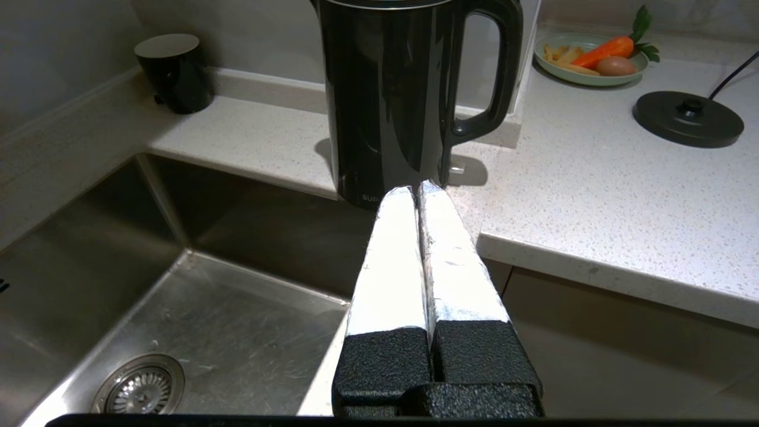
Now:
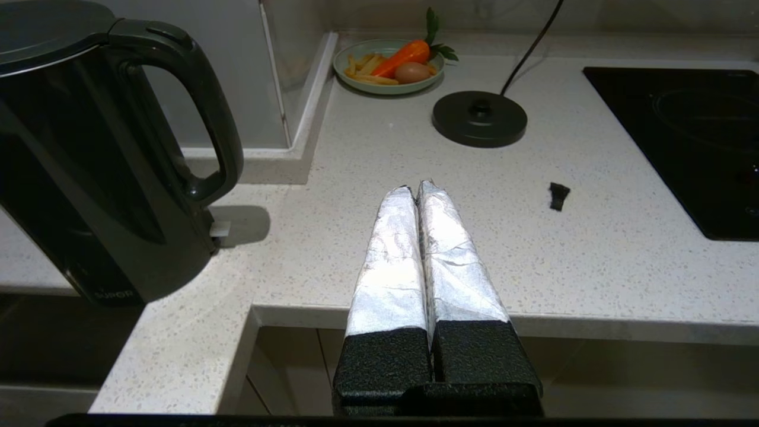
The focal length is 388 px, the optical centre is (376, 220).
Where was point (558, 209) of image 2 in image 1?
out of view
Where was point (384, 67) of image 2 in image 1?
[585, 58]
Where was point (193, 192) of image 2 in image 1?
[459, 130]
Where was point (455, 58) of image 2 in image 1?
[657, 59]
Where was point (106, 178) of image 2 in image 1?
[421, 100]
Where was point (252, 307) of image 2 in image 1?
[480, 235]
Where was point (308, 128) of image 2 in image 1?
[523, 100]
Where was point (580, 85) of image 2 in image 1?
out of view
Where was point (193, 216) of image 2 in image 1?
[447, 152]
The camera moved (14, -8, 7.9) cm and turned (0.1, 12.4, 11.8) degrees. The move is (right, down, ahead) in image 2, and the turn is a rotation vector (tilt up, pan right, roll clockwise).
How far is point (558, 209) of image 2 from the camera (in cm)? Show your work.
Match in image 1: out of view, so can't triangulate
Estimated depth ≈ 45.6 cm
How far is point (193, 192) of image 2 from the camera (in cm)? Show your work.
Match in image 1: (459, 130)
Lens distortion: small
Without the rotation = (459, 130) rotated by (-0.1, -12.4, -11.8) degrees = (355, 126)
Parallax in x = 355 − 193 = 162 px
Pixels from centre = 355 − 376 = -21 px
Depth = (focal length × move right − pixels from centre × move ahead) ÷ parallax = (388 × 14 − (-21) × 7.9) ÷ 162 = (5432 − (-165.9)) ÷ 162 = 5597.9 ÷ 162 = 34.6 cm
